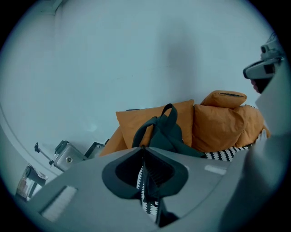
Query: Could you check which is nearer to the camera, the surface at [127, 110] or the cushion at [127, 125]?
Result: cushion at [127, 125]
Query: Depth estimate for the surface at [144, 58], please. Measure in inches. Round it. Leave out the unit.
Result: 15
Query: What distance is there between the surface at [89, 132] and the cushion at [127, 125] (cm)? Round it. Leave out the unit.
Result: 102
